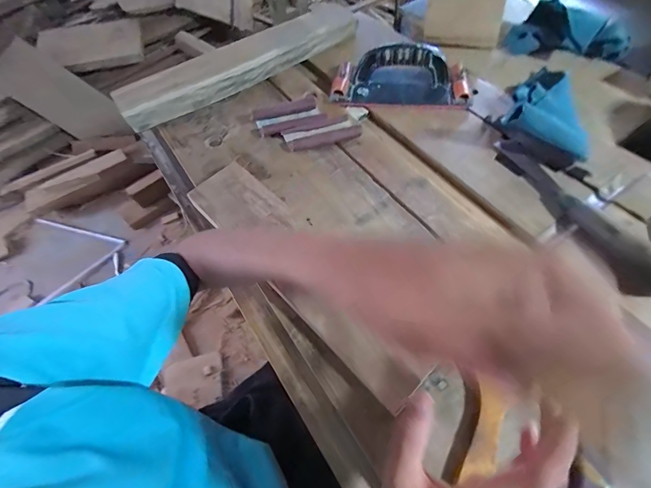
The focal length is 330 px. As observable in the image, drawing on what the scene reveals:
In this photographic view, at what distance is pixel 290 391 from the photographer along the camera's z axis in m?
0.338

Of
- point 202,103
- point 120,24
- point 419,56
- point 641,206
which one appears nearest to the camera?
point 641,206

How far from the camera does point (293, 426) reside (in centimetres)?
44.5

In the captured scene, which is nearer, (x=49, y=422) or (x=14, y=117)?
(x=49, y=422)

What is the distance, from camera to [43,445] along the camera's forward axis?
171 mm

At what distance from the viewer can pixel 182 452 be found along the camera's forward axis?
0.252 metres

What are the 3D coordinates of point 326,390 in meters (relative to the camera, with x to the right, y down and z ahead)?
(0.002, 0.140, 0.322)

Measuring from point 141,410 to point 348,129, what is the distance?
0.408m

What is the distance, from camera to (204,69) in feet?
1.859

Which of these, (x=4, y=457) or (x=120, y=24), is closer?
(x=4, y=457)

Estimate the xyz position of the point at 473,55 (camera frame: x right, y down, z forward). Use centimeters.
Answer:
(28.8, -36.6, 63.3)

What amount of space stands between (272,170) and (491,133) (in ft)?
1.065

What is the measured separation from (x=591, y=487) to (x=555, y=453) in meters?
0.145

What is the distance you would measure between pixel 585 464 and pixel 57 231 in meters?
2.027

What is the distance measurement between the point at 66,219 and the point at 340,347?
182.8 centimetres

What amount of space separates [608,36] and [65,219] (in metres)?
2.053

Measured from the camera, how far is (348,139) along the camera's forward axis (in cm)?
48.5

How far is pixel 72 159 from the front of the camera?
5.464 feet

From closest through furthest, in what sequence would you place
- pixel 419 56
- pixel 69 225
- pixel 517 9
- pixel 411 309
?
pixel 411 309 → pixel 419 56 → pixel 517 9 → pixel 69 225

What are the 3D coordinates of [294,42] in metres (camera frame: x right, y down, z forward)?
(-0.055, -0.359, 0.584)

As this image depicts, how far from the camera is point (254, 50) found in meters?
0.579

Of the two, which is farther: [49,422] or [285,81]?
[285,81]

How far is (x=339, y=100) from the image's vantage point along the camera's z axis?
1.738ft
